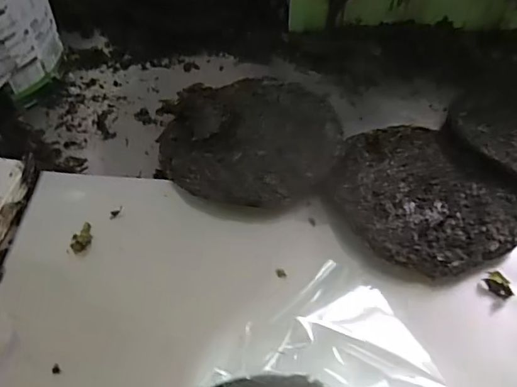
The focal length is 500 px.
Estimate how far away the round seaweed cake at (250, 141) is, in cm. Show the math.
Edges: (158, 141), (343, 141)
Real size ≈ 20.8 cm
Size in the image = 343 − 158 = 185 px
Distance from the camera = focal length × real size / size in the image = 500 × 20.8 / 185 = 56.2 cm
